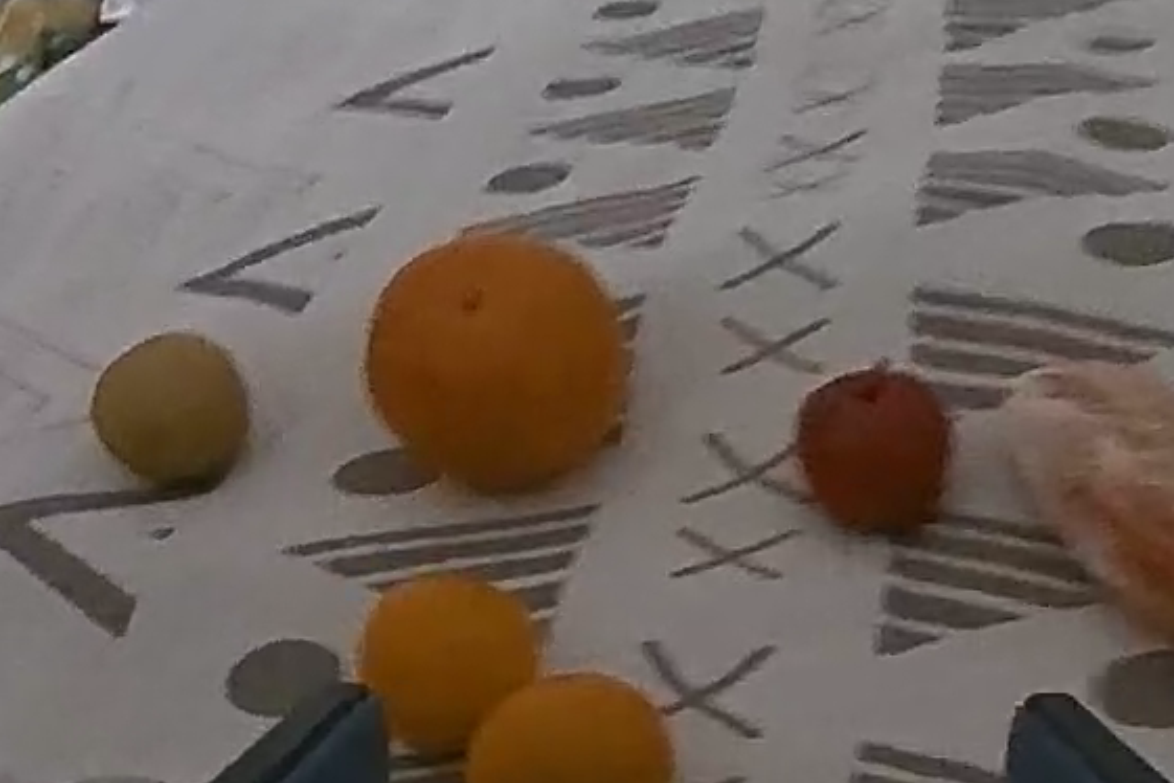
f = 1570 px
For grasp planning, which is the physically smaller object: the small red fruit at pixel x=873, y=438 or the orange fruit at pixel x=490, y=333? the small red fruit
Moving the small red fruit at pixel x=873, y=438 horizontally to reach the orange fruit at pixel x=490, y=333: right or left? left
